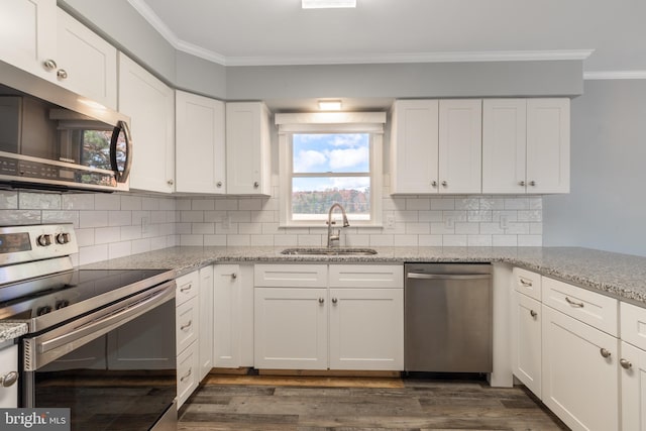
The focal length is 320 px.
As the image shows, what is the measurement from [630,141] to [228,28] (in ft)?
10.9

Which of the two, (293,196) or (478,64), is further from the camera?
(293,196)

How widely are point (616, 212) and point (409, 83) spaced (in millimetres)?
2089

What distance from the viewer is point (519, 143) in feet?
8.02

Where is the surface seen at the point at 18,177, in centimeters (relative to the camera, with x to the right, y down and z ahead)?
(-102, -13, 107)

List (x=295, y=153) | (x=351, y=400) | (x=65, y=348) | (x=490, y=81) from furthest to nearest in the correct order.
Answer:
(x=295, y=153), (x=490, y=81), (x=351, y=400), (x=65, y=348)

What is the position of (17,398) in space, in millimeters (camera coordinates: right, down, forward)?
(-835, 500, 873)

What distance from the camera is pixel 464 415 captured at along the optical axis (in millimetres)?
1899

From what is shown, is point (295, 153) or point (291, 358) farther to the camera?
point (295, 153)

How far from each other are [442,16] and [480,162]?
1.07m

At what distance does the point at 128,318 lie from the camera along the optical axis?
4.22 ft

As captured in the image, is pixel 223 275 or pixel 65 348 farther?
pixel 223 275

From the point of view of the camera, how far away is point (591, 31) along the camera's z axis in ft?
6.90

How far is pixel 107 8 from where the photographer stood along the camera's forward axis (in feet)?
5.32

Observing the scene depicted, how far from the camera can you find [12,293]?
1.19 m

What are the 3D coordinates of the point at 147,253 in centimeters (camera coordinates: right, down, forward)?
(-131, 29, 238)

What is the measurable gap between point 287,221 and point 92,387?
1.93 metres

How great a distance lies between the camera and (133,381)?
4.33ft

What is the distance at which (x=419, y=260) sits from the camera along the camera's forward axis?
221 centimetres

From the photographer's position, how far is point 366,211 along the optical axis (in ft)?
9.61

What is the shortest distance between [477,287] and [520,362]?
0.52 metres

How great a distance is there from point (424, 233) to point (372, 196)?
56 cm

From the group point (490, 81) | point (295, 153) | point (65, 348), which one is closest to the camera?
point (65, 348)
